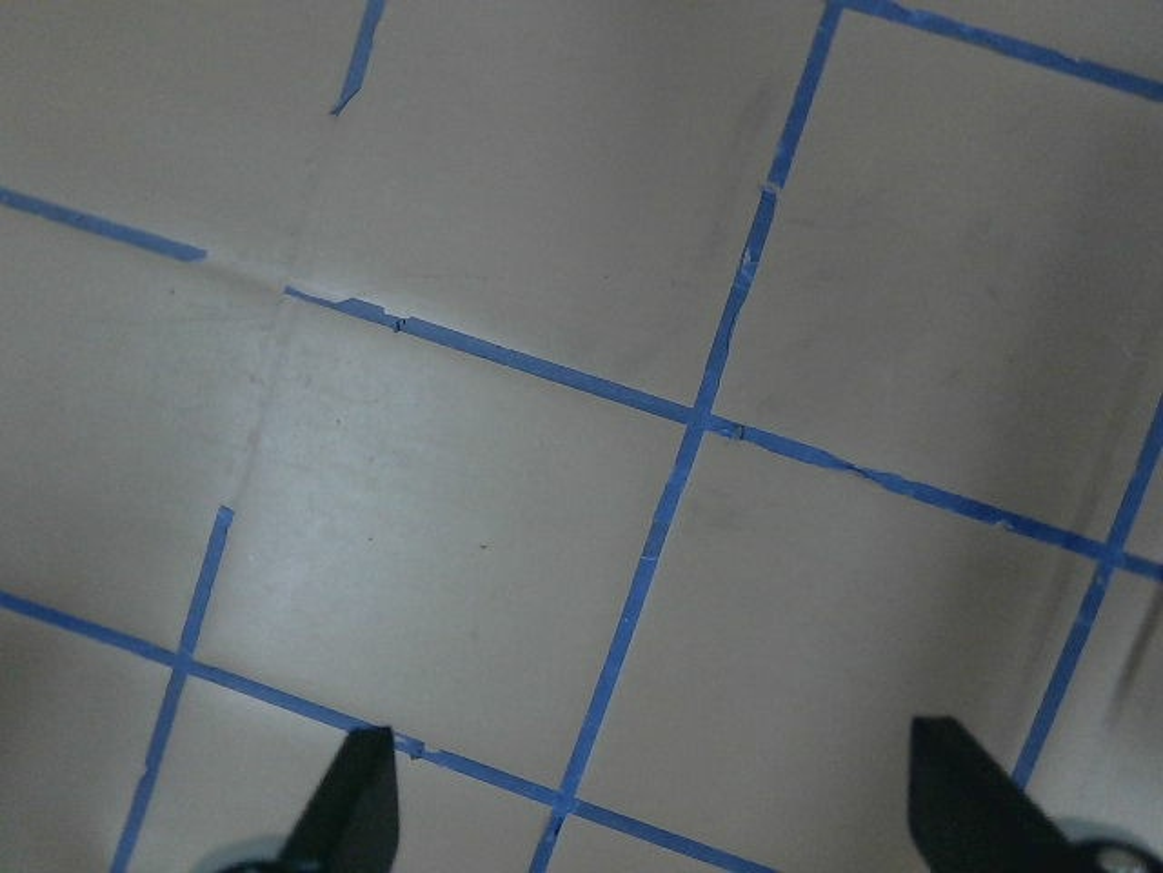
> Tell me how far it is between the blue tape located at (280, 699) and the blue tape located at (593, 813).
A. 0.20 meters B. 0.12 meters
A. 0.20 meters
